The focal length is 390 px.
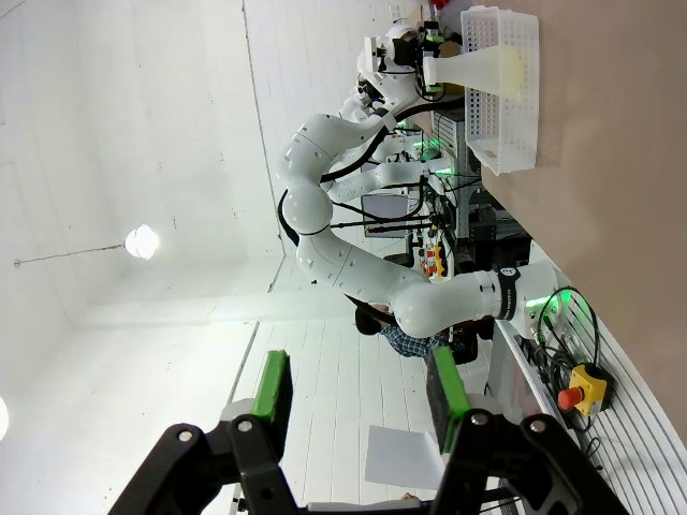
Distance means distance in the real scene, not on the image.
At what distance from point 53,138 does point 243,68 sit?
250.5 cm

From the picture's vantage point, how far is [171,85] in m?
4.001

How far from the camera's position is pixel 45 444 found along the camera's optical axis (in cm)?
230.7

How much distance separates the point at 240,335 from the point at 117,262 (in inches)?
106.75

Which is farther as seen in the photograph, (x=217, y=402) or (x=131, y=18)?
(x=131, y=18)

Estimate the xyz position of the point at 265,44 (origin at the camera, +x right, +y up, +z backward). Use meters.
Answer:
(-0.922, 2.518, -3.900)

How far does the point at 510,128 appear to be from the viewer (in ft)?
1.922

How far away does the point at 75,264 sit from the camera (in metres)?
4.114

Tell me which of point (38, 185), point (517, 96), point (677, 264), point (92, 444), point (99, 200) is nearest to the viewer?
point (677, 264)

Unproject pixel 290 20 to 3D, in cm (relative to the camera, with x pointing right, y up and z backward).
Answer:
(-63.4, 276.4, -378.6)

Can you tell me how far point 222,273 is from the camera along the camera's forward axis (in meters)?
4.902

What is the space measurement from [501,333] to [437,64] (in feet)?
2.675

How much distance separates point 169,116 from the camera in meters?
4.177

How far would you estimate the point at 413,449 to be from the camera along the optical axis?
1257 millimetres

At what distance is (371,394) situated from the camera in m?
2.851

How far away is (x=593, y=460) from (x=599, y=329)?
283 millimetres

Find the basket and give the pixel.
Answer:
(498,92)

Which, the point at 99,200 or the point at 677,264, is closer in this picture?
the point at 677,264
